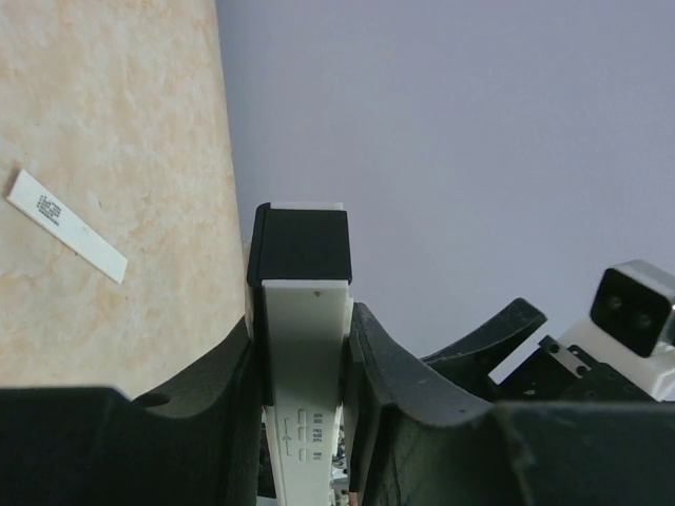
Camera distance of the point at (x=460, y=235)? I need it in centimetres. No need to be exact. Say it as you would aloud.
eighty-two centimetres
Estimate how far the point at (x=590, y=67) lies from the point at (x=387, y=408) in the physical scene. I need it in centimetres. No need to be exact. Say it as you would aloud.
eighty-four centimetres
Tell me the distance between the point at (x=663, y=103) and the point at (x=62, y=413). I need it in centimetres. No need to be exact. Say it as you would aloud.
ninety-two centimetres
Does the gap between the lens and the point at (x=387, y=408) exceed 5 centimetres?
yes
Of the two, the point at (x=62, y=413) and the point at (x=663, y=103), which one is farther back?
the point at (x=663, y=103)
